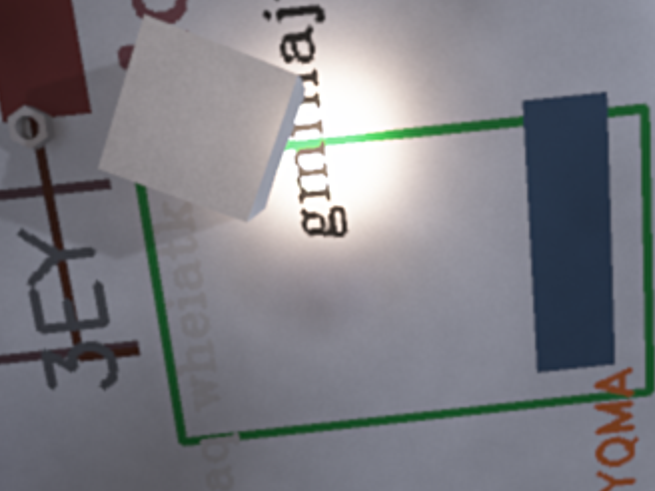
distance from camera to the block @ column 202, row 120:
143 mm
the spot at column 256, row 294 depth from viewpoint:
184 mm
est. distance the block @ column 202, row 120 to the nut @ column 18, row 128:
64 mm
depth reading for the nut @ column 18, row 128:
175 mm
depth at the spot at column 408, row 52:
173 mm
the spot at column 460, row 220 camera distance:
179 mm
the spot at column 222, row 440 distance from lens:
191 mm
